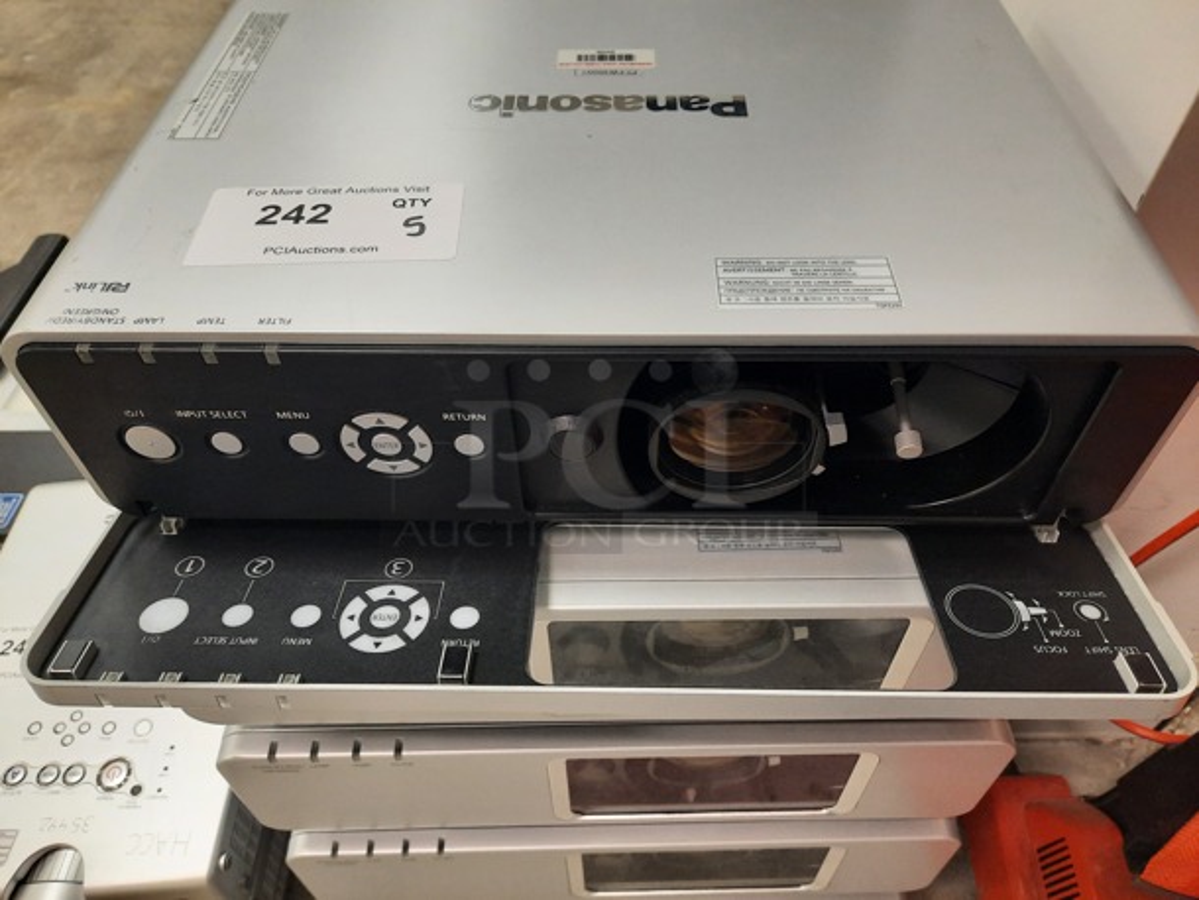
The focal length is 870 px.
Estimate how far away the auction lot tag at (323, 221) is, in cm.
34.4
